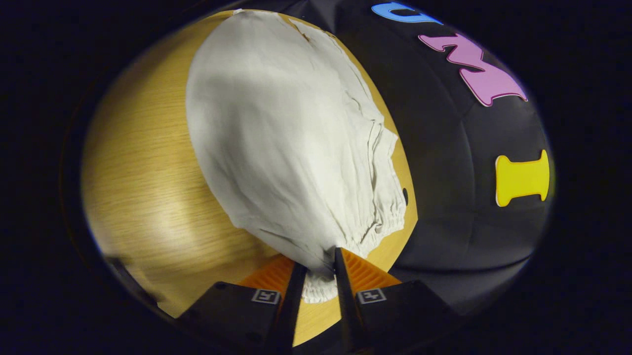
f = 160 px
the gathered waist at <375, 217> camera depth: 22.5 centimetres
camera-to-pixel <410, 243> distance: 48.9 centimetres
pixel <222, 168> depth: 10.7 centimetres
